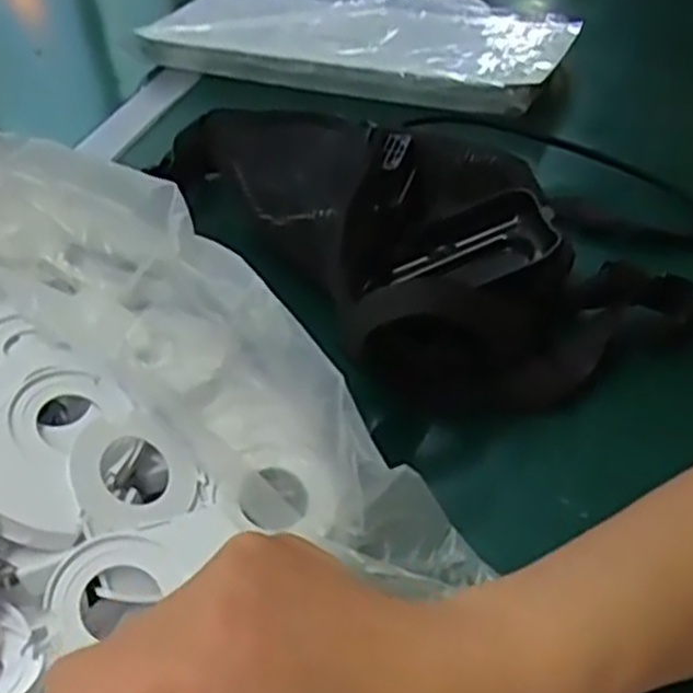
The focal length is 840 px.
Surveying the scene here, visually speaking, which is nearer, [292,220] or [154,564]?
[154,564]

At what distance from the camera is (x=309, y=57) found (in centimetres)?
74.5

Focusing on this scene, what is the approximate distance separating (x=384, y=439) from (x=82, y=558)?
0.524ft

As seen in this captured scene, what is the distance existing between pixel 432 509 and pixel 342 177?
0.665 ft

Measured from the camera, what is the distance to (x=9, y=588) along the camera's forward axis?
1.049 feet

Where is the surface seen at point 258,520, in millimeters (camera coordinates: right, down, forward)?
(-36, 71, 347)

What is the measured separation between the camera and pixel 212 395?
0.368 m

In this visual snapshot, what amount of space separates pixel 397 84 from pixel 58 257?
1.272ft

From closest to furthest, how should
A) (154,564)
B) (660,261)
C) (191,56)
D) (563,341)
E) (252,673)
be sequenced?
1. (252,673)
2. (154,564)
3. (563,341)
4. (660,261)
5. (191,56)

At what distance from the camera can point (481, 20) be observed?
806mm

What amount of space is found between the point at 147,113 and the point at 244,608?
690 millimetres

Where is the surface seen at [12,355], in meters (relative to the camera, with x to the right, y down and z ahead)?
(-0.151, 0.004, 0.381)

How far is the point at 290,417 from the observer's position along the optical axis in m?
0.352

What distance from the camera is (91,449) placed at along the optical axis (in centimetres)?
34.2

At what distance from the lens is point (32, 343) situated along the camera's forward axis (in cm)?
38.5

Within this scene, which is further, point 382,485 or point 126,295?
point 126,295

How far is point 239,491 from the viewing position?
13.82 inches

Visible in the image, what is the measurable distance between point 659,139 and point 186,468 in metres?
0.484

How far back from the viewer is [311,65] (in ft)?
2.419

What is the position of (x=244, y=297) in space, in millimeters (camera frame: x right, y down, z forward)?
(-43, -21, 359)

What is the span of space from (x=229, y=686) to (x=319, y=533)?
0.462 ft

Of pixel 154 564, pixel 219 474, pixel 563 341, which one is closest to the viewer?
pixel 154 564

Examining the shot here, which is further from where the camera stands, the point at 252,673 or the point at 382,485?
the point at 382,485
